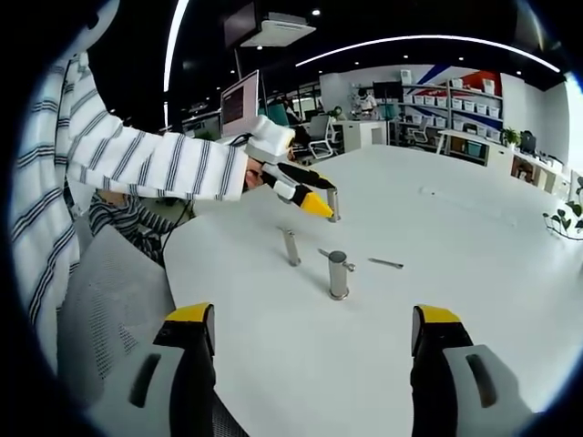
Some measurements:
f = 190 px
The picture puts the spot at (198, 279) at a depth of 0.3 m.
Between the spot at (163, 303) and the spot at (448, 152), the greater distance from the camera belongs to the spot at (448, 152).
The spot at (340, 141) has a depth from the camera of 3.4 m.
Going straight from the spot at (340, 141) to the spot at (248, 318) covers 3.7 m.
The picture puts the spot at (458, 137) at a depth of 1.8 m.
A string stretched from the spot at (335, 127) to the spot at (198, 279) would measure 3.7 m.
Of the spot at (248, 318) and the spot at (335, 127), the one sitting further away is the spot at (335, 127).
